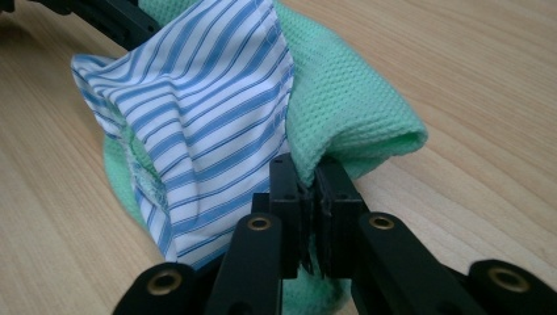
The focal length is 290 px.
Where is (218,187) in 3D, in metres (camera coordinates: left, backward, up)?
(0.021, -0.099, -0.010)

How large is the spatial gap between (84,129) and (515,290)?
18.8 cm

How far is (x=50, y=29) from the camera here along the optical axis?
20.1cm

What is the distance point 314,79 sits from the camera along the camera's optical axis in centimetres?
9.7

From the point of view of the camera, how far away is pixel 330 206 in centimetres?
7.4

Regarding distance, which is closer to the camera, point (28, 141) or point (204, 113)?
point (204, 113)

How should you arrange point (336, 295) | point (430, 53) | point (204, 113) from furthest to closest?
point (430, 53) > point (204, 113) > point (336, 295)

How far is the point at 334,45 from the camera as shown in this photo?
106mm

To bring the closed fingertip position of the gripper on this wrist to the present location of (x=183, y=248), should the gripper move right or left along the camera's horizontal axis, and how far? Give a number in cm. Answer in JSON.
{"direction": "left", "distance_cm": 4.0}

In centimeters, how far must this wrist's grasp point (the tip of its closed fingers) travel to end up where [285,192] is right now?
3.5

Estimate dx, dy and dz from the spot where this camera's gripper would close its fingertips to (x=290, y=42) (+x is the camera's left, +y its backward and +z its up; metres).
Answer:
(0.003, -0.007, 0.055)

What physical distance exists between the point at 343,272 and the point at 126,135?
9.6 centimetres

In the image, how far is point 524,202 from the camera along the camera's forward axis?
0.425ft

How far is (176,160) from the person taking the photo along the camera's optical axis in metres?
0.097

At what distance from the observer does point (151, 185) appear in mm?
106

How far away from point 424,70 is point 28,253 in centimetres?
22.5

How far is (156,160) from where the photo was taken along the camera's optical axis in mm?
96

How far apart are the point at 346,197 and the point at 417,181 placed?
0.258ft

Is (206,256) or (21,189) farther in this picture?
(21,189)

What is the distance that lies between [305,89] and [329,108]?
13mm

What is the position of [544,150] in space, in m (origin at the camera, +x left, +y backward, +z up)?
(-0.133, -0.142, 0.003)

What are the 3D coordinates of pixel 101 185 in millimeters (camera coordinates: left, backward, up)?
(87, -141, -14)

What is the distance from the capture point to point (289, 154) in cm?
9.9

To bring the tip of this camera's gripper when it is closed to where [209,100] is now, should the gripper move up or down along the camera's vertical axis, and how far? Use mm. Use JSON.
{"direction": "up", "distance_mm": 29}

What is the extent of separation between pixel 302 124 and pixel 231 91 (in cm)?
3.8

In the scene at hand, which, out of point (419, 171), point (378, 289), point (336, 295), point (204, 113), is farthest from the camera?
point (419, 171)

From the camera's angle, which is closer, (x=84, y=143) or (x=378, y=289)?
(x=378, y=289)
